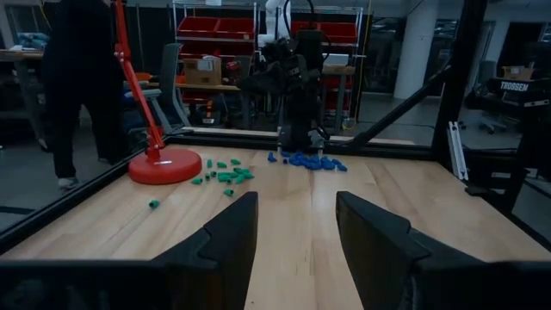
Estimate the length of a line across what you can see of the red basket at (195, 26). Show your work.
True span ≈ 60.5 cm
Opposite edges: (179, 26), (218, 27)
Apparent span = √((218 − 179)² + (27 − 26)²) = 39 px
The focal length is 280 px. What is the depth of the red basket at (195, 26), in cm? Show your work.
Distance = focal length × true span / apparent span = 280 × 60.5 / 39 = 434.4 cm
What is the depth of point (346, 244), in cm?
9.5
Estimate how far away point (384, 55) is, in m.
4.780
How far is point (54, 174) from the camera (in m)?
2.485
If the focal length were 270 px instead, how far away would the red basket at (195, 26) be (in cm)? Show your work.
Distance = focal length × true span / apparent span = 270 × 60.5 / 39 = 418.8 cm
